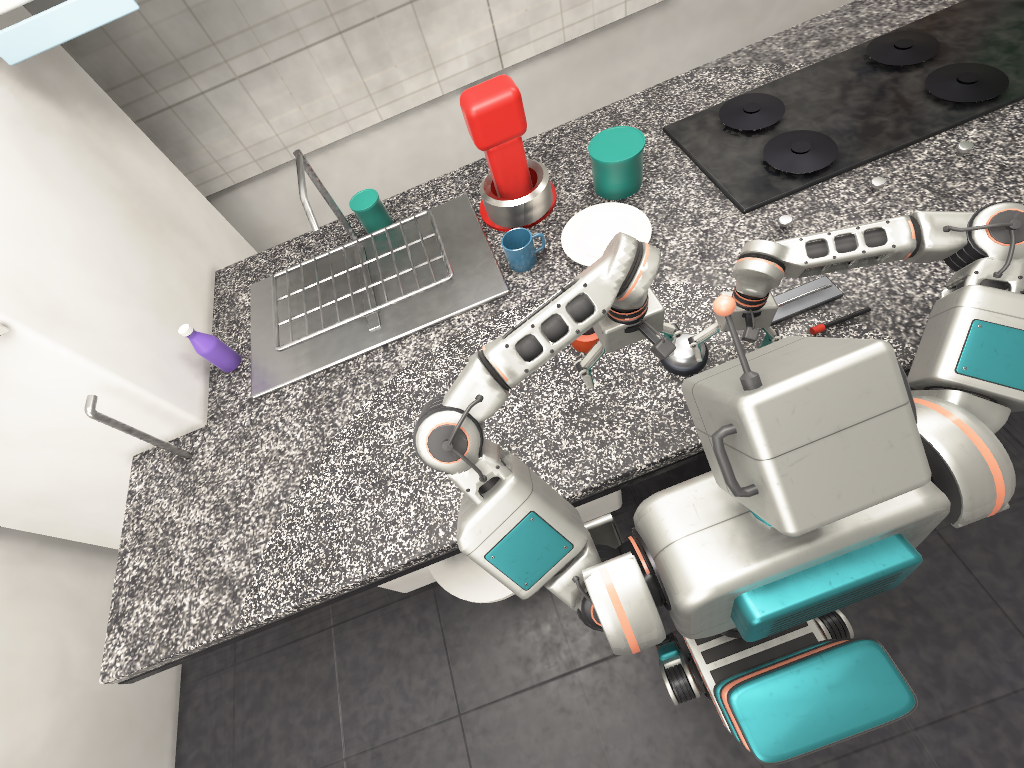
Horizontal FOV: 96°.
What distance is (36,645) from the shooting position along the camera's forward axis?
1534 mm

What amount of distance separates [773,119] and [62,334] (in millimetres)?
1974

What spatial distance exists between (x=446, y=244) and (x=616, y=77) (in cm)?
158.9

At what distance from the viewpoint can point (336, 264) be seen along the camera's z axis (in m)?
1.579

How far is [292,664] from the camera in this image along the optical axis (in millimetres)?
1889

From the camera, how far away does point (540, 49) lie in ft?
6.911

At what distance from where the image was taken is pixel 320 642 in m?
1.906

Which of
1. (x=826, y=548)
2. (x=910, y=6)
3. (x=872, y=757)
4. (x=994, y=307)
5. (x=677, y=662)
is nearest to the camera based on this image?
(x=826, y=548)

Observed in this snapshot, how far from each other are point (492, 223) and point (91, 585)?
79.53 inches

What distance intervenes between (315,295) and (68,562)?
139.4 centimetres

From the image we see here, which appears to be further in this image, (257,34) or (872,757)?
(257,34)

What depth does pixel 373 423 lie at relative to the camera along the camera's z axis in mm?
1243

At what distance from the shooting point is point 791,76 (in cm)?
152.2

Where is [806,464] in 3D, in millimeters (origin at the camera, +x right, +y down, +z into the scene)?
(305, 83, 481)

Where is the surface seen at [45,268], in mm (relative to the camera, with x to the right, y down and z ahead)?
(-1069, -265, 1066)

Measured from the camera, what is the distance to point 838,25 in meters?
1.619

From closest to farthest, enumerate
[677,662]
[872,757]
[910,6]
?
[677,662] → [872,757] → [910,6]

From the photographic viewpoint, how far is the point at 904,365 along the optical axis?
3.314ft

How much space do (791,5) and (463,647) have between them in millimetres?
3372

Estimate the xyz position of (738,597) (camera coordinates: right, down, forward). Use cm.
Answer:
(31.3, 29.5, 64.3)

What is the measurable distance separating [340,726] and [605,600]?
1644 mm

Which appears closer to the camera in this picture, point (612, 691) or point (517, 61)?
point (612, 691)

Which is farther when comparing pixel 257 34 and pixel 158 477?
pixel 257 34
